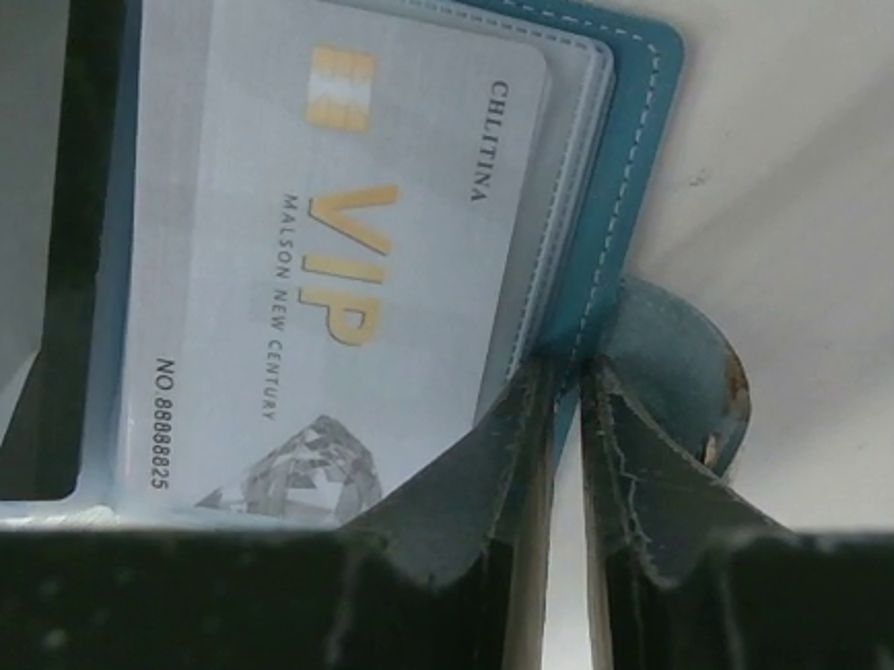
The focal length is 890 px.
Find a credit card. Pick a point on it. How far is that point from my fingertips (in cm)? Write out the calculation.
Where the fingertips would meet: pixel (562, 371), depth: about 15.0 cm
Credit card: pixel (336, 118), depth: about 12.4 cm
Ahead = object depth - fingertip depth = 12.4 - 15.0 = -2.6 cm
Right of the fingertips: about -3.1 cm
Down from the fingertips: about -3.8 cm
Total distance = sqrt(ahead^2 + right^2 + down^2) = sqrt((-2.6)^2 + (-3.1)^2 + (-3.8)^2) = 5.6 cm
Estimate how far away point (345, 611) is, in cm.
3.2
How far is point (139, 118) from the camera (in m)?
0.122
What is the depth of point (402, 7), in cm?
12.2
